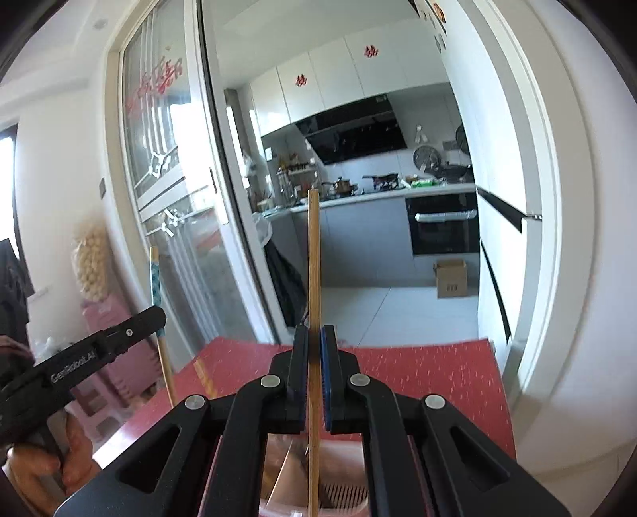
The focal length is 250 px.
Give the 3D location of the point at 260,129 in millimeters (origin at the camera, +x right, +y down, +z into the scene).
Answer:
(-518, -1434, 2137)

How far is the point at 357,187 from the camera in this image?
2120 mm

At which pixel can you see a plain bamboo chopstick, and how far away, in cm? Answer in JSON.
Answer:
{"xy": [314, 258], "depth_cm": 13.7}

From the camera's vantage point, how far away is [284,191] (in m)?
2.424

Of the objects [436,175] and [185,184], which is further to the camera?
[436,175]

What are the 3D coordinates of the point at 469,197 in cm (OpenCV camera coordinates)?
(110.4, -52.1, 139.8)

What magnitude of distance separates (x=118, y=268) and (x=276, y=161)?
6.075 ft

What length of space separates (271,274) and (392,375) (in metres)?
0.625

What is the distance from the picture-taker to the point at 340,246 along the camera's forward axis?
208.0 centimetres

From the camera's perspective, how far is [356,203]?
6.114 feet

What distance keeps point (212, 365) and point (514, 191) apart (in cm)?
83.6

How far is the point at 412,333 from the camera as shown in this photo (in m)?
1.358

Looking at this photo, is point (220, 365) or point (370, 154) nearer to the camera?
point (220, 365)

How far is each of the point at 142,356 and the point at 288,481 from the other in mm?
1476

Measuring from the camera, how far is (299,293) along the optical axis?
3.500 feet

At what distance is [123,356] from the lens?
3.524 feet

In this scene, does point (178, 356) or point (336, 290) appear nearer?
point (178, 356)

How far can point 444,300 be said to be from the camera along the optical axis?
1571mm
